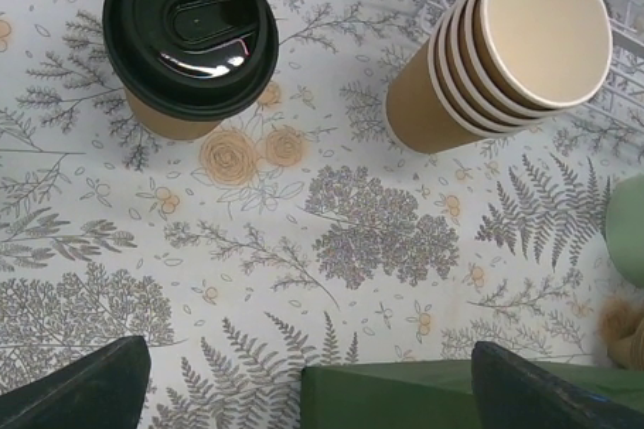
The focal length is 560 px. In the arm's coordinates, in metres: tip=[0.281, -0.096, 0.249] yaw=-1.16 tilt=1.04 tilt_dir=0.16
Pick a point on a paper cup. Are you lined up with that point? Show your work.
Paper cup: at (545, 38)
Spot straight below the gripper: (180, 349)
Offset right in the picture ≈ 0.168 m
Offset up in the picture ≈ 0.167 m
Picture right, in the arm's axes = (cos(yaw), sin(yaw)) = (cos(-1.16), sin(-1.16)) = (0.399, -0.917)
Picture up, in the arm's axes = (-sin(yaw), cos(yaw)) = (0.917, 0.399)
Move = offset right × picture right + offset up × picture up = 0.168 × (0.399, -0.917) + 0.167 × (0.917, 0.399) = (0.220, -0.087) m
New position = tip + move = (0.281, -0.096) + (0.220, -0.087) = (0.501, -0.183) m
Distance to move = √(0.220² + (-0.087)²) = 0.237 m
Lined up (within 0.02 m)? 0.237 ≥ 0.02, so no
